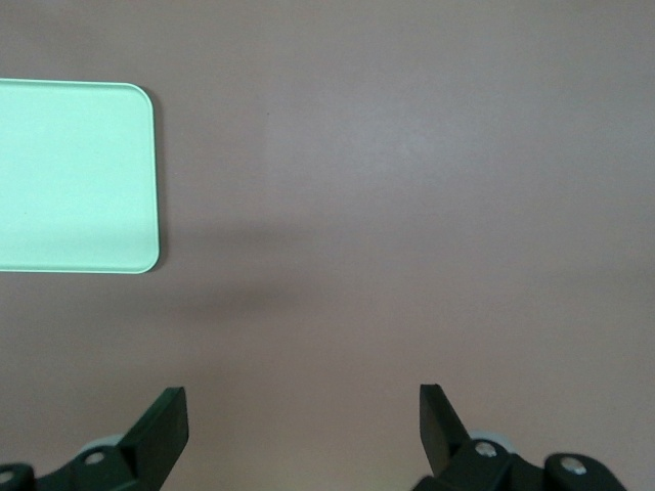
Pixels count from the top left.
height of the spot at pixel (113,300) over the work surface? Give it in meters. 0.000 m.
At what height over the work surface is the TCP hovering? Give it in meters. 0.425 m.
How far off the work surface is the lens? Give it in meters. 0.577 m.
